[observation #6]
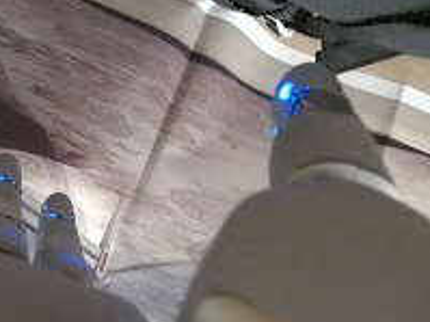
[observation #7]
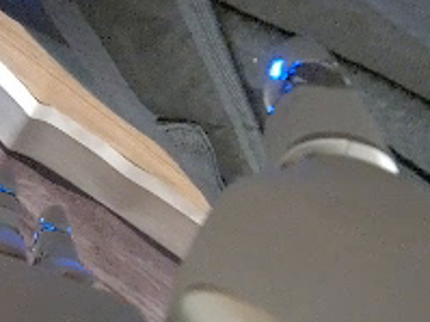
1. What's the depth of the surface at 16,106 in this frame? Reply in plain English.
Looks like 419 mm.
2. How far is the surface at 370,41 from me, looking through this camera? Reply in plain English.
Around 185 mm.
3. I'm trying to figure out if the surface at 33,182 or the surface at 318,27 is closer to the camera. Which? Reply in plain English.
Going with the surface at 318,27.
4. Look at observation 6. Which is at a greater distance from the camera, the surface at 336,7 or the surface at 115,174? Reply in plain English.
The more distant is the surface at 115,174.
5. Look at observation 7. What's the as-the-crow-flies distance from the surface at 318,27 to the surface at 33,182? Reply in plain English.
Just about 292 mm.
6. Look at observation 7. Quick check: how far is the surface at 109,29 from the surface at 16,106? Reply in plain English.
It's about 287 mm.
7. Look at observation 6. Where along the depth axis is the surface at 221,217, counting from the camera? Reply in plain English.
I'd estimate 514 mm.
